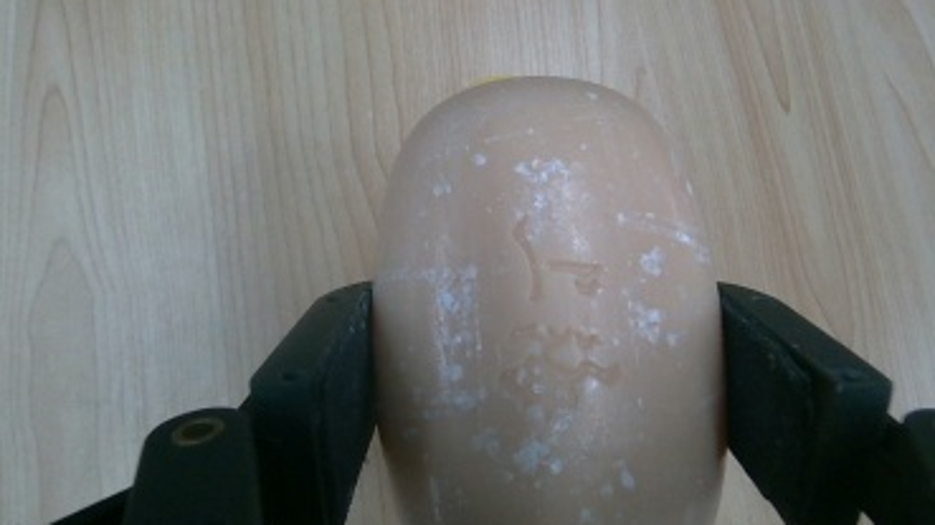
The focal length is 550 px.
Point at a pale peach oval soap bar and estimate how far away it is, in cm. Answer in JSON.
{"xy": [548, 348], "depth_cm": 7.3}
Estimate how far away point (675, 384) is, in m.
0.077
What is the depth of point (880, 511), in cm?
6.6
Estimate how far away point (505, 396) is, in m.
0.073
